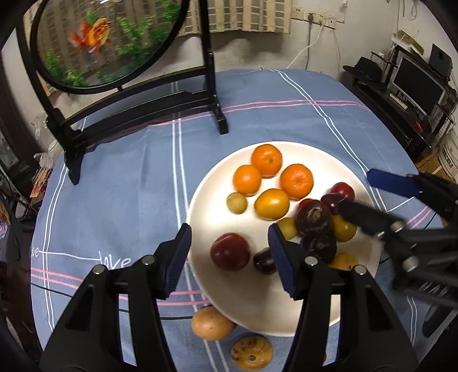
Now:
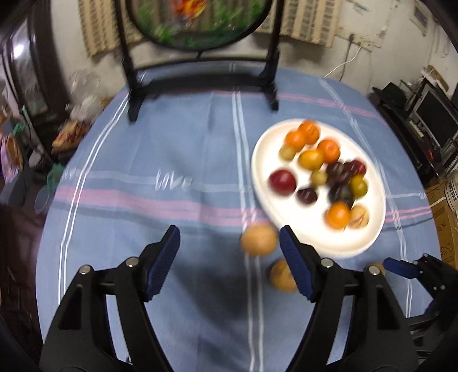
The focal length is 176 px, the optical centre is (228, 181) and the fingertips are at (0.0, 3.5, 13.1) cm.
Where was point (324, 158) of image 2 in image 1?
[290, 197]
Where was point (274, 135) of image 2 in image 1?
[219, 177]
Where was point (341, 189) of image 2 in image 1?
[317, 241]
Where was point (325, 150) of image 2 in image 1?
[291, 185]
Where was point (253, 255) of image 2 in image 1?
[211, 340]
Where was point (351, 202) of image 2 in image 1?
[333, 252]
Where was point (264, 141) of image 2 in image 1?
[205, 190]
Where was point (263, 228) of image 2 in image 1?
[211, 314]
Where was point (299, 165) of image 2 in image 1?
[256, 214]
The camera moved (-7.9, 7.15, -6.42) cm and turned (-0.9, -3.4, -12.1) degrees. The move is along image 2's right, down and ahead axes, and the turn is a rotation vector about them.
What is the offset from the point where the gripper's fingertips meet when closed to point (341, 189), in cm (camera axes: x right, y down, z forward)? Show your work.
In image 1: (317, 241)
Lens distortion: too large to triangulate
Depth ~ 22.9 cm
Right of the camera ~ 17.2 cm
Down from the camera ~ 1.3 cm
Offset = (right, down, depth) - fingertips = (17.2, 1.3, 22.9) - (0.0, 3.5, 13.1) = (17.2, -2.2, 9.8) cm
Is that point where the fingertips would close? no
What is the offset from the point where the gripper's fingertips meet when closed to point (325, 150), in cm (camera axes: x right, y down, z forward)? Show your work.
In image 1: (291, 185)
Lens distortion: too large to triangulate
Depth ~ 26.2 cm
Right of the camera ~ 16.3 cm
Down from the camera ~ -5.1 cm
Offset = (right, down, depth) - fingertips = (16.3, -5.1, 26.2) - (0.0, 3.5, 13.1) = (16.3, -8.6, 13.1) cm
Is that point where the fingertips would close? no
